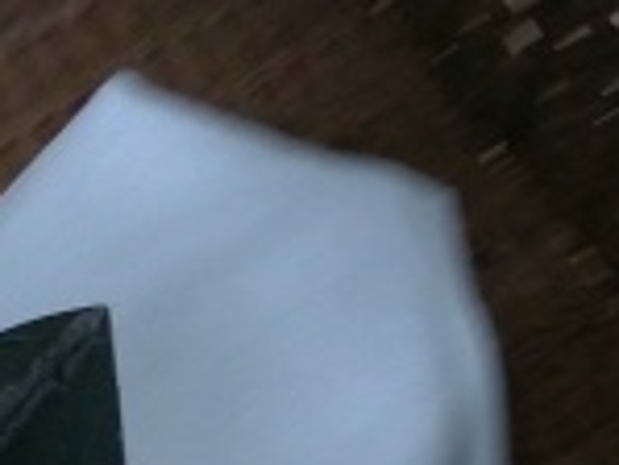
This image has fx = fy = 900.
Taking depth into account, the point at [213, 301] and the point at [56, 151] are 63 mm apart.
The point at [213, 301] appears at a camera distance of 233 mm.
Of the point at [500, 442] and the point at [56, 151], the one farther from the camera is the point at [56, 151].
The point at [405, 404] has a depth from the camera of 211 mm.
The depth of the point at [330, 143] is 248 mm.
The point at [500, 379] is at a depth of 216 mm.
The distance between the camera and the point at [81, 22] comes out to 273 mm.
